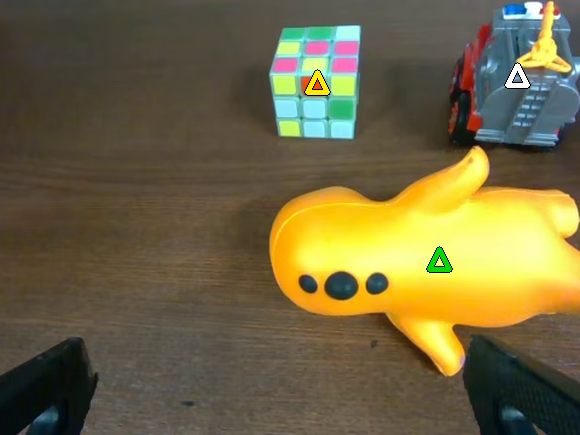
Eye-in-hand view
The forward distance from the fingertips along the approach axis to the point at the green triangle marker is 2.7 in.
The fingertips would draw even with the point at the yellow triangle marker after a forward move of 7.7 in.
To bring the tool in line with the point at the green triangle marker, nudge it right.
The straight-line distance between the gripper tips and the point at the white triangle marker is 7.9 in.
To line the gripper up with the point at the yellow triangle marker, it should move 0.9 in right and 1.6 in up.
